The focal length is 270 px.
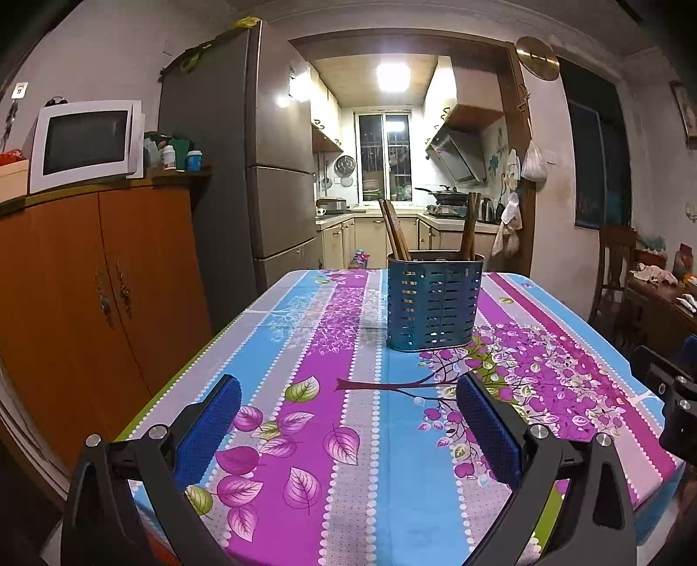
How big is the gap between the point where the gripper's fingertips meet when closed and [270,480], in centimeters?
17.0

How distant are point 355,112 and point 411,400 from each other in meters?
3.922

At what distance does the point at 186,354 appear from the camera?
86.1 cm

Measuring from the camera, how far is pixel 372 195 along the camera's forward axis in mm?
3623

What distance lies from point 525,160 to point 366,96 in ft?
7.903

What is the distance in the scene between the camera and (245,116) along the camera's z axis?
781 mm

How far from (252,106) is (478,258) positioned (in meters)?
0.930

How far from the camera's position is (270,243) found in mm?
988

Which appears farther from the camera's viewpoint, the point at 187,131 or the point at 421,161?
the point at 421,161

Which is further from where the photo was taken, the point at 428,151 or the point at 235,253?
the point at 428,151

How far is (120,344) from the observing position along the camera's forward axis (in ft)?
1.833

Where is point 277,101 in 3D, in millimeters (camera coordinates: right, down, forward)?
(-290, -815, 873)

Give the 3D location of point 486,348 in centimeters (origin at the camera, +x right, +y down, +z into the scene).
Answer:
(22.7, 8.5, 38.9)

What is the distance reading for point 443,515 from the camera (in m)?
0.156

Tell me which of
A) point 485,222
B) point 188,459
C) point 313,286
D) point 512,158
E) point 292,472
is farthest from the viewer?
point 485,222

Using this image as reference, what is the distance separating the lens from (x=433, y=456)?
0.221 m

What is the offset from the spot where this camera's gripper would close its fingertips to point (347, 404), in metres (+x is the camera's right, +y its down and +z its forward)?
(0.001, 0.094, 0.173)

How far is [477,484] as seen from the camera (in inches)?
7.01

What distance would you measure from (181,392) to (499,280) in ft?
2.657

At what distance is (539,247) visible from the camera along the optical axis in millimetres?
1340

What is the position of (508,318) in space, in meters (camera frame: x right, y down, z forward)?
(0.332, 0.045, 0.482)

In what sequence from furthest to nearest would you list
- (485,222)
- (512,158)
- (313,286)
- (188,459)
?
(485,222)
(512,158)
(313,286)
(188,459)

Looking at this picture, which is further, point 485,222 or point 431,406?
point 485,222

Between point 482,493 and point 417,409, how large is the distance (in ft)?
0.431

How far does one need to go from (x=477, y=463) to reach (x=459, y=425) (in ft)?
0.182

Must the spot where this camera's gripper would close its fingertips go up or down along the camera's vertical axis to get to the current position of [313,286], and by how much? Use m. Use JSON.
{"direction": "up", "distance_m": 0.061}

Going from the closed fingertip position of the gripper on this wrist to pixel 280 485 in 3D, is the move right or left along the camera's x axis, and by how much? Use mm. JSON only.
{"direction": "left", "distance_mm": 61}
